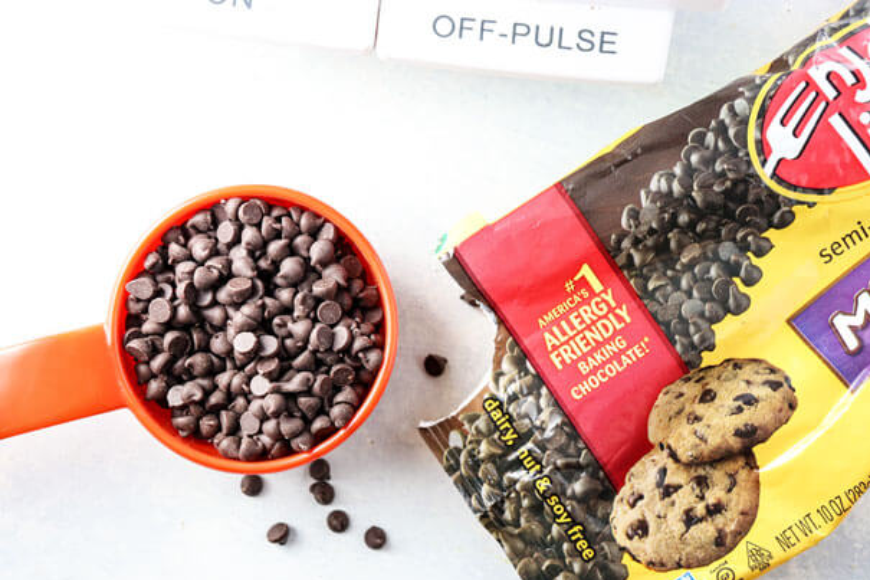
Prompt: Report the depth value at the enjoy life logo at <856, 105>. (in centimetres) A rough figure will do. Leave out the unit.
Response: 34

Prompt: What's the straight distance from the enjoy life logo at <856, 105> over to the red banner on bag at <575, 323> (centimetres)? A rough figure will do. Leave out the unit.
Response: 10

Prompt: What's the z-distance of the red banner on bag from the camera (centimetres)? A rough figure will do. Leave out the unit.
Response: 35

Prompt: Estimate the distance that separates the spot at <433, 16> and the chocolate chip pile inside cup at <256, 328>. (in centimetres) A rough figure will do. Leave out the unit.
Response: 10

